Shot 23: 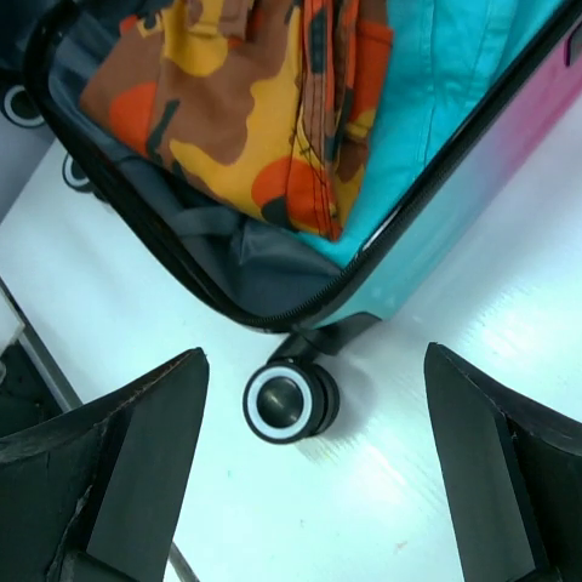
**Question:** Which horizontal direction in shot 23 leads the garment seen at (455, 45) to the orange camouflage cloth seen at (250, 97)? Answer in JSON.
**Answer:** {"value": "left"}

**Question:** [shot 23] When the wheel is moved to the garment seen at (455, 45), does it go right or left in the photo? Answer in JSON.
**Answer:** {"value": "right"}

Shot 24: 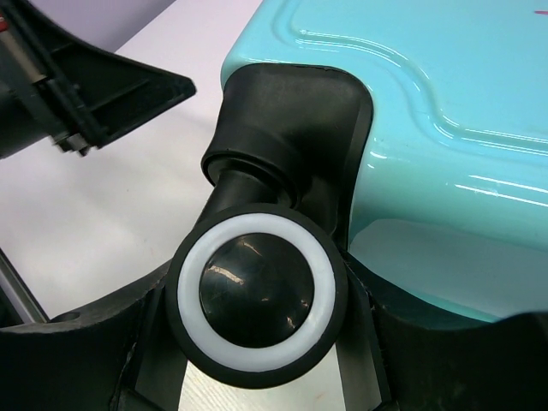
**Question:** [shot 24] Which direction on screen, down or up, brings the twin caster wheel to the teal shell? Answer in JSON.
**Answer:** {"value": "up"}

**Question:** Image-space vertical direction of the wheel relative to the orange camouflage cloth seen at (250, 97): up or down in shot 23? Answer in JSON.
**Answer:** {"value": "down"}

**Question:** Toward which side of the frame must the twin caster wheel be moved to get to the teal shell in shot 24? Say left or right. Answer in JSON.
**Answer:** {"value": "right"}

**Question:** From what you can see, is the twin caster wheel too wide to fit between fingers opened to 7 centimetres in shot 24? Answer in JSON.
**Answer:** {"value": false}

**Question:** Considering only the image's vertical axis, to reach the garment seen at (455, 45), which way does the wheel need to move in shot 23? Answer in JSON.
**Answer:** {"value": "up"}

